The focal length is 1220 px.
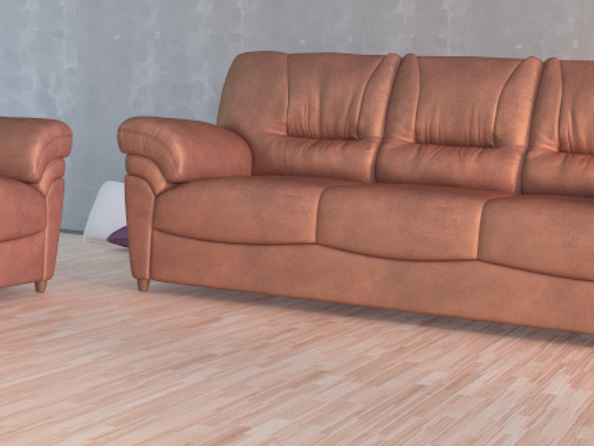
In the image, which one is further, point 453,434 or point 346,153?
point 346,153

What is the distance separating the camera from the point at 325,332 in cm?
390

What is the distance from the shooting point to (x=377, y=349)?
3.67 m

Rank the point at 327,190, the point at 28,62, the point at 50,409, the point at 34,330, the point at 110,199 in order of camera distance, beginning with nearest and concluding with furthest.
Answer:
the point at 50,409, the point at 34,330, the point at 327,190, the point at 110,199, the point at 28,62

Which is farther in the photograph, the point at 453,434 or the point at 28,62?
the point at 28,62

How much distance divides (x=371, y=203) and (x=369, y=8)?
2.03 metres

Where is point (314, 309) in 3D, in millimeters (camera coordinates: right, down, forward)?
(62, 311, 4395)

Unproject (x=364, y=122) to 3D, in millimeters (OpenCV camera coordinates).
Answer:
(261, -395, 4895)

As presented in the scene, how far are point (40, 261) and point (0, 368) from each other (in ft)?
4.23

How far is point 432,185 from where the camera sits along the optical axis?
458 centimetres

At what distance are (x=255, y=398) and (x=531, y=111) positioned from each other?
224 centimetres

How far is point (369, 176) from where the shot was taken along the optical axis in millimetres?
4817

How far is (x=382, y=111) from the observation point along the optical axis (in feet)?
16.0

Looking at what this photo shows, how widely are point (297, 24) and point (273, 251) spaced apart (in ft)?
6.84

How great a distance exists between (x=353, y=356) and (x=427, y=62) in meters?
1.76

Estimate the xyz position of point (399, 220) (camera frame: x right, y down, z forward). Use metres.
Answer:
(0.34, -0.01, 4.12)

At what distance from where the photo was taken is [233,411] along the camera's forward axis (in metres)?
2.73

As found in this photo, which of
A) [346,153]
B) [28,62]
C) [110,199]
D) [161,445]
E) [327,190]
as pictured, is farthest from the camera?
[28,62]

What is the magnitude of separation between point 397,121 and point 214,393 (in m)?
2.18

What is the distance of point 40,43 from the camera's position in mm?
6624

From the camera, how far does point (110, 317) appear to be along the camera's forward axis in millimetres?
3887

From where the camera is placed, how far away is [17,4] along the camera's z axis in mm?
6666

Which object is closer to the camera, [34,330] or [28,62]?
[34,330]
